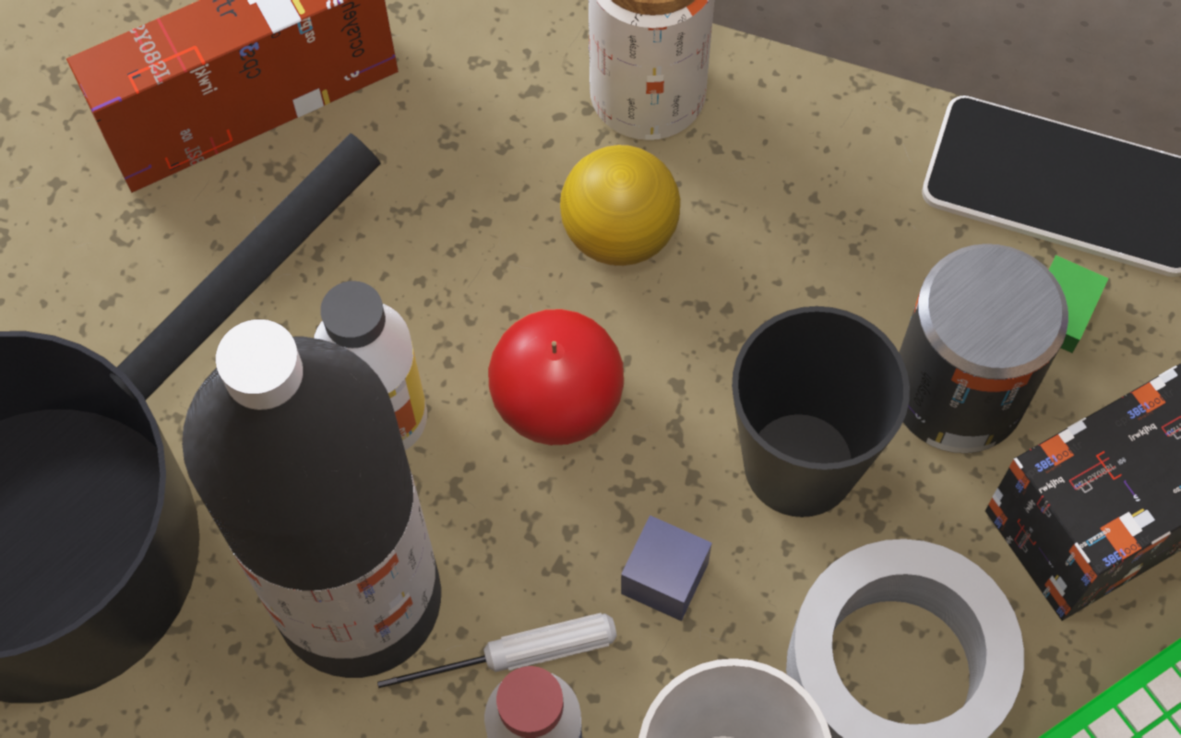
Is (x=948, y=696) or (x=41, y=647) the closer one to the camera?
(x=41, y=647)

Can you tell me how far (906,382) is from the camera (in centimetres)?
91.8

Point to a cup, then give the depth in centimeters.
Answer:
[816,406], 101.3 centimeters

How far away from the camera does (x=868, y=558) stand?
3.100 feet

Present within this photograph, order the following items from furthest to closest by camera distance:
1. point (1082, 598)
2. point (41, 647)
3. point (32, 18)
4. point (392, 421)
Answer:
point (32, 18) > point (1082, 598) > point (41, 647) > point (392, 421)

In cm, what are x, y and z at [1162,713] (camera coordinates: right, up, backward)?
(28.6, -17.3, -94.4)

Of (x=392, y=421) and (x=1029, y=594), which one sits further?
(x=1029, y=594)

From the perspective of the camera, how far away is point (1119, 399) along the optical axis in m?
0.94

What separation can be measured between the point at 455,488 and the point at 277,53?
26.0cm

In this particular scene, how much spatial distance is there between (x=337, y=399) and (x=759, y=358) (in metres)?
0.28

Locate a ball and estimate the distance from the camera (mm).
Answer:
[620,205], 1009 mm

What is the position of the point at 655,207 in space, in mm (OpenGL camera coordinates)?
(35, 87, -1015)

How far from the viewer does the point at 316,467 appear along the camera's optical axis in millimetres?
742

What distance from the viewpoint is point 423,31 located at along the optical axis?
1129 millimetres

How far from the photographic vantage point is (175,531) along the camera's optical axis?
942 millimetres

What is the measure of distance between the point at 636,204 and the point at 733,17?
2.082 feet

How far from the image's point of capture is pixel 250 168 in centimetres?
109.2

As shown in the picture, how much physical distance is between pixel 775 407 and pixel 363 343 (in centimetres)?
23.4

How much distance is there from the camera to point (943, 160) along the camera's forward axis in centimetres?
108.1
